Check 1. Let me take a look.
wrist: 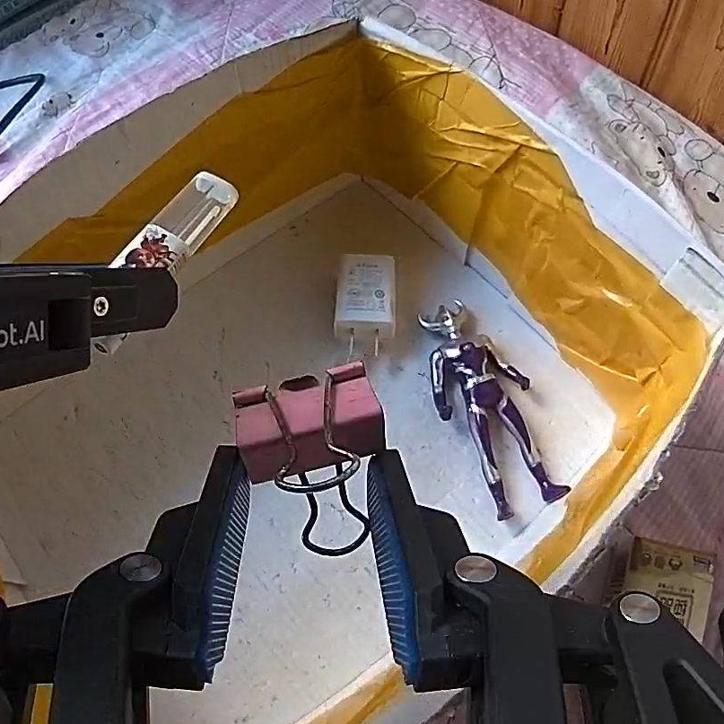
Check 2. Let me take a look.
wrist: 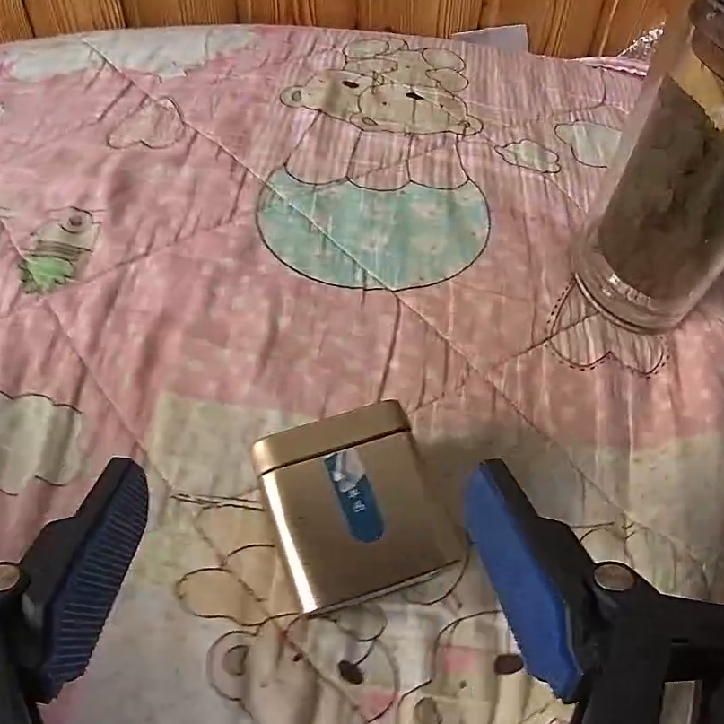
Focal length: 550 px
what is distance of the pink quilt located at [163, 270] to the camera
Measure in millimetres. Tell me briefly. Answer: The pink quilt located at [163, 270] sits about 241 millimetres away.
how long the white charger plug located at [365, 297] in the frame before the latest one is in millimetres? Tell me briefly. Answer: It's about 46 millimetres long.
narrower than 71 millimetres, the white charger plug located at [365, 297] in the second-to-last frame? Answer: yes
